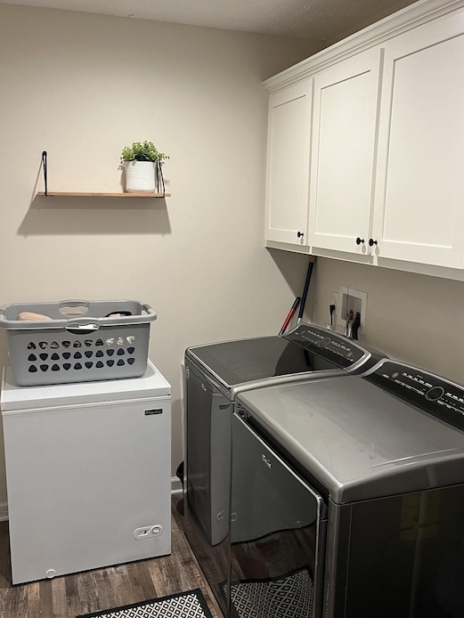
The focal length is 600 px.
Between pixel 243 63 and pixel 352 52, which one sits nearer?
pixel 352 52

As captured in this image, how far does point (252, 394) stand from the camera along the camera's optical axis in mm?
2065

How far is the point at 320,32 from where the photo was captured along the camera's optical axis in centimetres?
293

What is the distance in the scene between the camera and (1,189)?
2.69 meters

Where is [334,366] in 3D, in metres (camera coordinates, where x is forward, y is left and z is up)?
(2.35, -0.40, -0.23)

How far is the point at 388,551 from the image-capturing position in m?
1.49

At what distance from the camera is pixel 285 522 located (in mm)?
1693

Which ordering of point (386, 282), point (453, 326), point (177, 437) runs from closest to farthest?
point (453, 326) < point (386, 282) < point (177, 437)

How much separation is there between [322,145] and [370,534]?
1.59 metres

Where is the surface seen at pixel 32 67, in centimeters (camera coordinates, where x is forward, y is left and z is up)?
(265, 87, 105)

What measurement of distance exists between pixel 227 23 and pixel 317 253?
116cm

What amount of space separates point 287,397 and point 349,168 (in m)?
0.91

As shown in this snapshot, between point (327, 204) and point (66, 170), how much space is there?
3.93ft

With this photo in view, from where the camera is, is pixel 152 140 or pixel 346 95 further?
pixel 152 140

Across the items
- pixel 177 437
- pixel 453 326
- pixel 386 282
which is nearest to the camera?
pixel 453 326

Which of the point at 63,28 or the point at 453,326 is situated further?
the point at 63,28

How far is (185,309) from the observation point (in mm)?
3056

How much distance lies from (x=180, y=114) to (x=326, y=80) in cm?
80

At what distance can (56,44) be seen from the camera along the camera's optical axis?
8.75 ft

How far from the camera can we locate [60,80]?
2.70 m

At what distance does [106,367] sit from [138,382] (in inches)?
5.9

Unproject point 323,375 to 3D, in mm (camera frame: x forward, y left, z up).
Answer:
(2242, -345, -250)

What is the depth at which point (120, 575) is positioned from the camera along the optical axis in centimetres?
249
